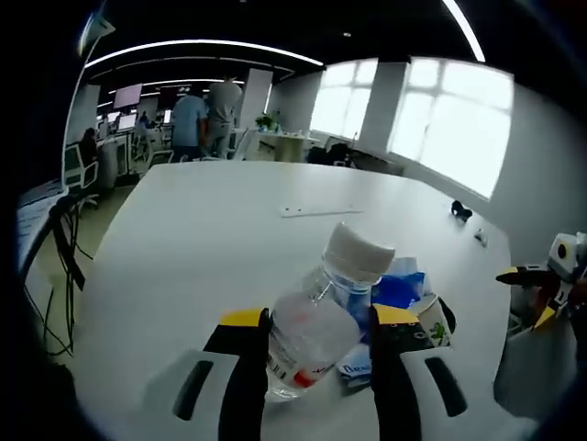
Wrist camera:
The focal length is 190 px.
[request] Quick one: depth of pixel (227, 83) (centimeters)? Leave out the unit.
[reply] 171.6
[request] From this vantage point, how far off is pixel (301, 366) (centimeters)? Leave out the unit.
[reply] 8.7
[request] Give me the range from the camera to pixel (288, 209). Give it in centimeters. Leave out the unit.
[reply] 50.6
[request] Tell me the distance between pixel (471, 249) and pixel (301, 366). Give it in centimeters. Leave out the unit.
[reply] 78.5
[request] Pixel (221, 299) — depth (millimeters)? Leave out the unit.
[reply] 227
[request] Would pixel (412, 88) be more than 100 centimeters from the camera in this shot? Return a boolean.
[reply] true
